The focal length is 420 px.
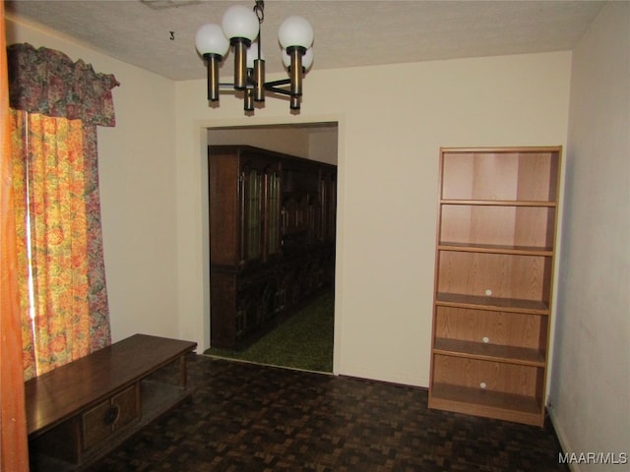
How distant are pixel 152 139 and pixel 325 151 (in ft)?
12.4

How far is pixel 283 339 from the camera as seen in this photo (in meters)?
4.32

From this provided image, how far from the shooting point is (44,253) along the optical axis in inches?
99.2

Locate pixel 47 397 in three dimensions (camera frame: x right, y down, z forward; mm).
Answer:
(-1431, 867, 2244)

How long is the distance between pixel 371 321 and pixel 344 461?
1194mm

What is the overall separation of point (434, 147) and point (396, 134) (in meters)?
0.30

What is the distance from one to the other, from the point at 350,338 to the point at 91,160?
2.32 meters

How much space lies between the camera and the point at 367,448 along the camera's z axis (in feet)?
8.11

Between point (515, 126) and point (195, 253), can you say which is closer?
point (515, 126)

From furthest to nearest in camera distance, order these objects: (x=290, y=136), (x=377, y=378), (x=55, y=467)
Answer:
(x=290, y=136) > (x=377, y=378) > (x=55, y=467)

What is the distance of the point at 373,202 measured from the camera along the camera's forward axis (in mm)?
3244

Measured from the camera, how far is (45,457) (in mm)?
2287

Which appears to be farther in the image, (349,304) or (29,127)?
(349,304)

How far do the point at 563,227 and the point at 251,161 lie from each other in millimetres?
2669

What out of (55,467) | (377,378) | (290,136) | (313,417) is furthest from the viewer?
(290,136)

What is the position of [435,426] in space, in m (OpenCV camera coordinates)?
(0.78, 1.24, 2.72)

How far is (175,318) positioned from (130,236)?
0.99 m

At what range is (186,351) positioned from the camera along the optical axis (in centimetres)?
300

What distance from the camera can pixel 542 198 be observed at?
9.39ft

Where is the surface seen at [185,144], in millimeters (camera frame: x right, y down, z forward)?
(-1163, -827, 3766)

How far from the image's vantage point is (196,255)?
385cm

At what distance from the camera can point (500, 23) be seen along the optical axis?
2.34 metres
